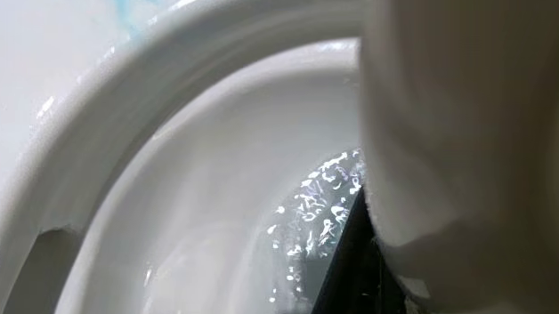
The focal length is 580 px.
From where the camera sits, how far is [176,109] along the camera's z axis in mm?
270

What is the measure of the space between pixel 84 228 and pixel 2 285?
4.6 cm

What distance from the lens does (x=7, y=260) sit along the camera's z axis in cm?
22.3

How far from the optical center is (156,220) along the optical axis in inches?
11.67

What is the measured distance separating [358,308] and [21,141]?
0.161 m

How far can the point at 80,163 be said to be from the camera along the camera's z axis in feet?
0.781

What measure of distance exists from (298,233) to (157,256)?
0.306 feet

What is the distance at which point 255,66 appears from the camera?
27.2 centimetres

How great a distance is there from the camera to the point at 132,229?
0.940 ft

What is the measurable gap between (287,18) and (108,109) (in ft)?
0.253

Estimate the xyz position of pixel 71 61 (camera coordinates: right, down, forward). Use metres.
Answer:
(-0.069, -0.032, 0.218)

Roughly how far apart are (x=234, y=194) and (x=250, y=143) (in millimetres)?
33

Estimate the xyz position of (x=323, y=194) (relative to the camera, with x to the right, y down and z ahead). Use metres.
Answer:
(0.028, 0.023, 0.362)

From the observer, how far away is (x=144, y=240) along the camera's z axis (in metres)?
0.294

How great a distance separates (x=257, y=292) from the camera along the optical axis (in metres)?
0.347

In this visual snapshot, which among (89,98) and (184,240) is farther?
(184,240)

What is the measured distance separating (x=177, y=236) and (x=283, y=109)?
8.5cm

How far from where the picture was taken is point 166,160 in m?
0.286

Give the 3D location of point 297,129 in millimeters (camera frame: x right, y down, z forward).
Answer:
(11, -15, 314)
